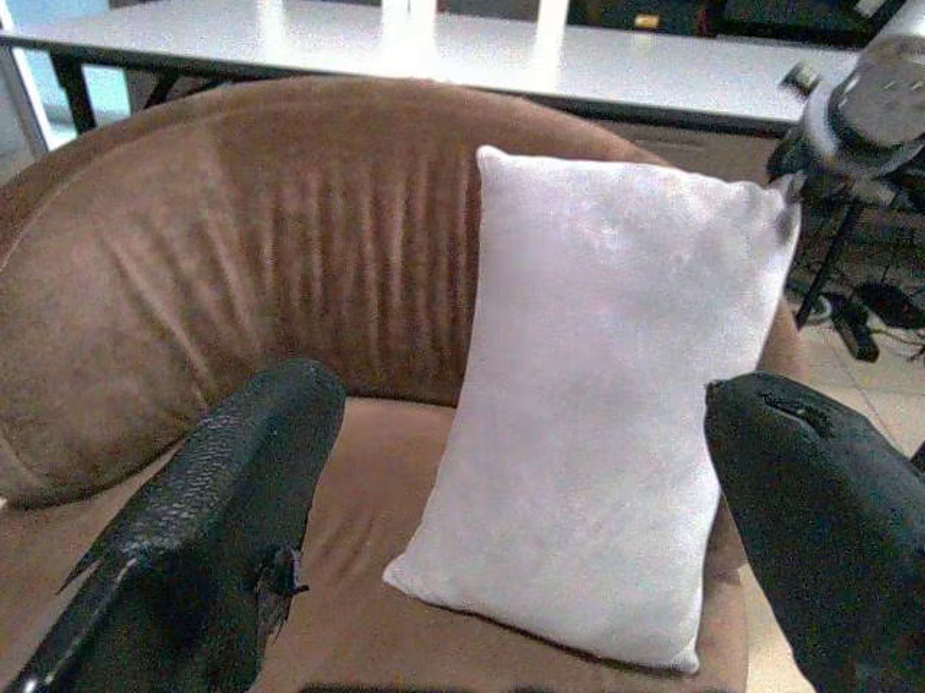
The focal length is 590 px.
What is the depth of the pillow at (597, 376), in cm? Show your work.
Physical size ≈ 42.1 cm
Edge pixels: (539, 635), (645, 165)
Size in the image = √((645 − 539)² + (635 − 165)²) = 482 px
Depth = focal length × physical size ÷ size in the image = 590 × 42.1 ÷ 482 = 51.5 cm
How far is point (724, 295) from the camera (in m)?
0.470
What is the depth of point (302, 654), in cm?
49.5
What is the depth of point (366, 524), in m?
0.607
